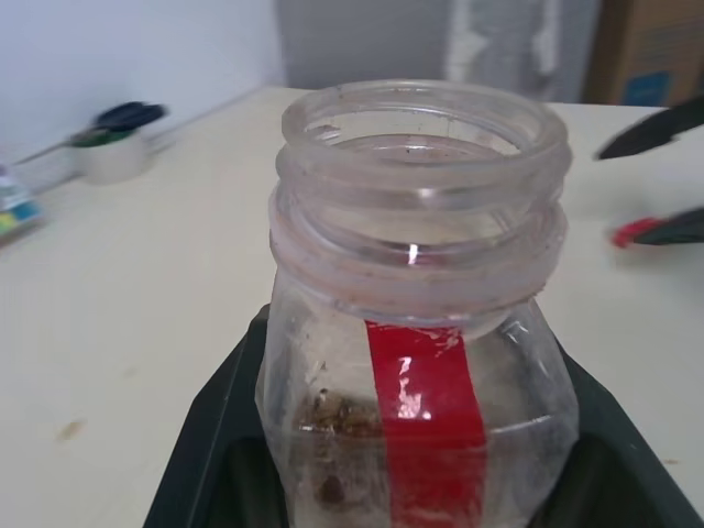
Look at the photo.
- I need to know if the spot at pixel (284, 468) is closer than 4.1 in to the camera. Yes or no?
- yes
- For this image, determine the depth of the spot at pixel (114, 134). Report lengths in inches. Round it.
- 20 in
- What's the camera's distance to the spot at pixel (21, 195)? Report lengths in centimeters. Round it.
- 41 cm
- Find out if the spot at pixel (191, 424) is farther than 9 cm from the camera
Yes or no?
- no
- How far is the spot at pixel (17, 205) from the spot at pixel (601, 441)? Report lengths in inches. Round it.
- 20 in
